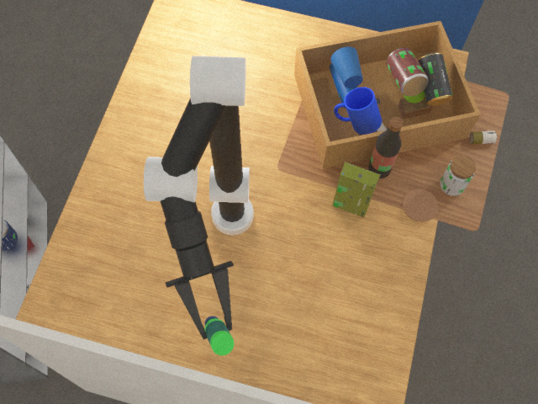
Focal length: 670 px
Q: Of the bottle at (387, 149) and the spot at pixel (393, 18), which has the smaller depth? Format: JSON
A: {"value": "bottle at (387, 149)"}
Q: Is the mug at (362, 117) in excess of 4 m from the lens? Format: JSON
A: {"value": false}
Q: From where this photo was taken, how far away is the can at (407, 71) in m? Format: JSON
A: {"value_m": 1.7}
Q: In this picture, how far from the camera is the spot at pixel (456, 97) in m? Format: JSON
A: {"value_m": 1.8}
